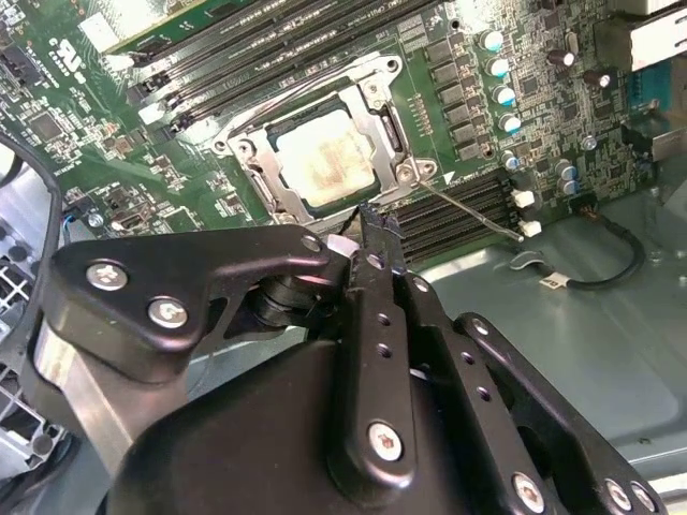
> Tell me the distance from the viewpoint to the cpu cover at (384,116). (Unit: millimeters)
207mm
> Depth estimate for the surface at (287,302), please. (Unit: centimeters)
10.8cm
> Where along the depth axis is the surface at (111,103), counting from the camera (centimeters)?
20.5cm
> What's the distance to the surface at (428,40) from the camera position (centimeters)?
19.3cm
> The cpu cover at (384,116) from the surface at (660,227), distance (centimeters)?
13.9cm
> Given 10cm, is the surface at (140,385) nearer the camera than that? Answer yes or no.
Yes
